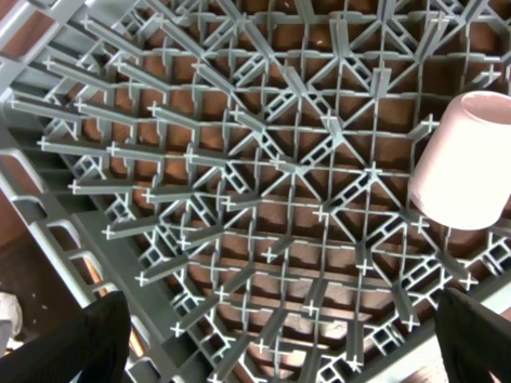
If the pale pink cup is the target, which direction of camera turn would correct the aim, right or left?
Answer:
right
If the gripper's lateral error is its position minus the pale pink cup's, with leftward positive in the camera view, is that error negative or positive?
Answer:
positive
